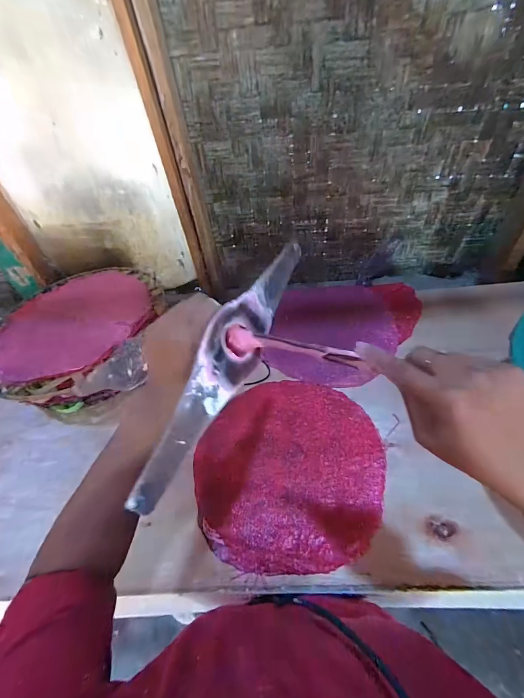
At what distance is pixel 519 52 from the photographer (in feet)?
2.154

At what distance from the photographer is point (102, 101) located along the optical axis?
0.712 m

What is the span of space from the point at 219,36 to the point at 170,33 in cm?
9.7

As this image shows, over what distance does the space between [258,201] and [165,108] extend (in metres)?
0.315

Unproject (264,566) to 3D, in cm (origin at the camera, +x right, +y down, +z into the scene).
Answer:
(0.4, 33.0, 51.1)

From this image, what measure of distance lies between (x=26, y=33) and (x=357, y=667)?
1.084 meters

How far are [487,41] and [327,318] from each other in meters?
0.637

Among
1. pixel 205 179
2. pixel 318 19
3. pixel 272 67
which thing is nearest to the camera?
pixel 318 19

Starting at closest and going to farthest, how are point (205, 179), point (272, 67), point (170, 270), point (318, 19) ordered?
1. point (318, 19)
2. point (272, 67)
3. point (205, 179)
4. point (170, 270)

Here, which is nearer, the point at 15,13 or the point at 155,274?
the point at 15,13

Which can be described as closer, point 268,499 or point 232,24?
point 268,499

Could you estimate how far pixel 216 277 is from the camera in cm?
102.1

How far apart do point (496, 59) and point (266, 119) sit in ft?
1.585

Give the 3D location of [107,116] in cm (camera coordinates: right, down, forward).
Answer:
(-34.4, -51.7, 73.6)

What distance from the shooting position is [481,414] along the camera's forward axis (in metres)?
0.228

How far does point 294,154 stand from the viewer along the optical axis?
32.09 inches

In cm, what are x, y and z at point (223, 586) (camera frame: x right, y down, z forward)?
(-5.7, 35.8, 50.8)

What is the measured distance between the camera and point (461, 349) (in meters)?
0.659

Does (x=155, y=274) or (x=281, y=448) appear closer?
(x=281, y=448)

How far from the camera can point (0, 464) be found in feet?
2.186

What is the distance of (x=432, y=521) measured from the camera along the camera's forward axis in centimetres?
53.3

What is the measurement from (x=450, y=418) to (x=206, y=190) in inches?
33.83

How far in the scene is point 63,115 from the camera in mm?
744
